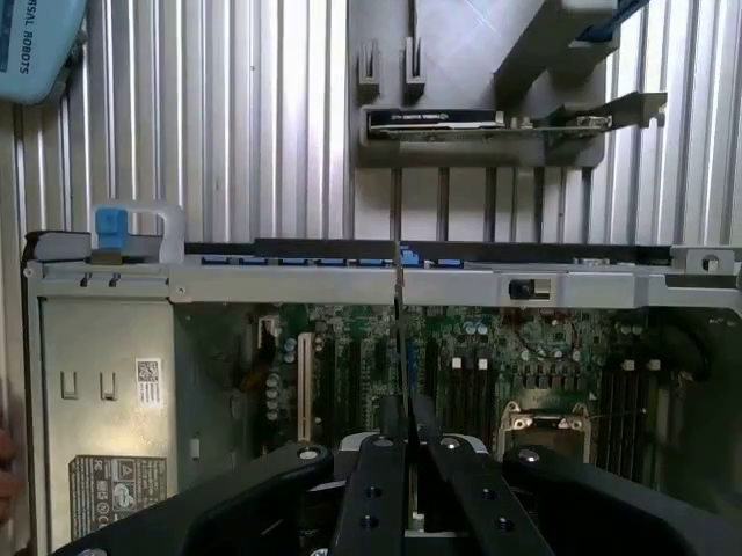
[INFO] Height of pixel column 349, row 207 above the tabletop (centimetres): 0.0
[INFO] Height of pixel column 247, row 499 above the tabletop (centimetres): 30.3
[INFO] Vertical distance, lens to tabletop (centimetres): 38.6
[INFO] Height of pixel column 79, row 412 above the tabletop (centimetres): 16.6
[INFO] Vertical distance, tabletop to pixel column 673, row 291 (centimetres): 15.5
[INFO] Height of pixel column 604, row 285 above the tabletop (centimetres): 17.0
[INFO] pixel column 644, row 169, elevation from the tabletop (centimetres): 0.0
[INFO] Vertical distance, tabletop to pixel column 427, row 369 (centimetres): 2.2
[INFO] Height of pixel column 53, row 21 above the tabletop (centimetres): 3.4
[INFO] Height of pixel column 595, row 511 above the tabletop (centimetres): 30.2
